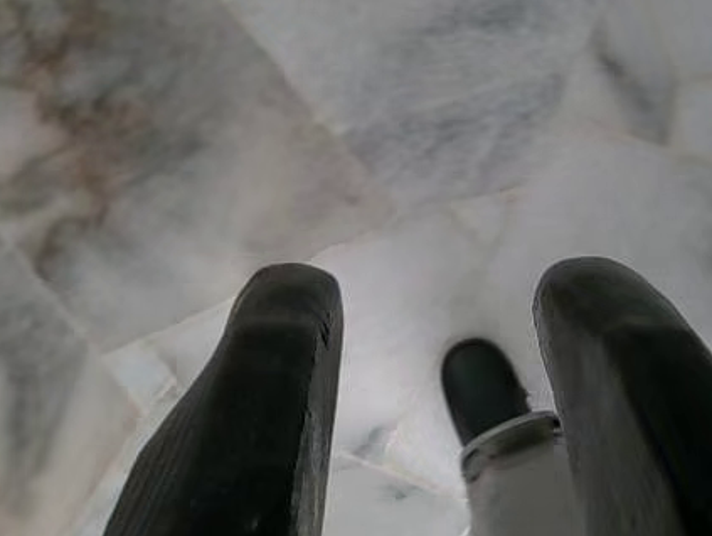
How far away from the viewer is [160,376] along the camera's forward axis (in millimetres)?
674

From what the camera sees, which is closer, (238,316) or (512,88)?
(238,316)

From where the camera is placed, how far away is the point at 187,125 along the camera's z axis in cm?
65.5

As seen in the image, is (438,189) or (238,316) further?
(438,189)

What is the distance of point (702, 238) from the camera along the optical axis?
601mm

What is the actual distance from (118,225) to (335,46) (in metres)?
0.269

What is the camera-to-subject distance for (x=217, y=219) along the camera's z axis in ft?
2.156

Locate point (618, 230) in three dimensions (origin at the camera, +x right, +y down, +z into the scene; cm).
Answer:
(24.1, -3.5, 61.0)

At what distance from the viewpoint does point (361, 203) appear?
2.095ft

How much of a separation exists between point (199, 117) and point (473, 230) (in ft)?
0.920

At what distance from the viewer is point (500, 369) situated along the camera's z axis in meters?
0.603

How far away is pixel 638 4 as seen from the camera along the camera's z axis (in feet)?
1.947

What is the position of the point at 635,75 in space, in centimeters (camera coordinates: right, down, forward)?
(25.4, -17.5, 59.8)

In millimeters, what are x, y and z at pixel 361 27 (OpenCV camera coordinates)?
(5, -223, 628)

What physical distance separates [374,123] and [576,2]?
0.702 feet

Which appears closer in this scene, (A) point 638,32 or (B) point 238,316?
(B) point 238,316

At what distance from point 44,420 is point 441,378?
1.296ft

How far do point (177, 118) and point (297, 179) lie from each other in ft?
0.423

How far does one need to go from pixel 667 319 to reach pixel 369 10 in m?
0.600

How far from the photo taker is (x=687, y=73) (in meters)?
0.592

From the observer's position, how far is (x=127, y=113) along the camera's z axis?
2.174 ft
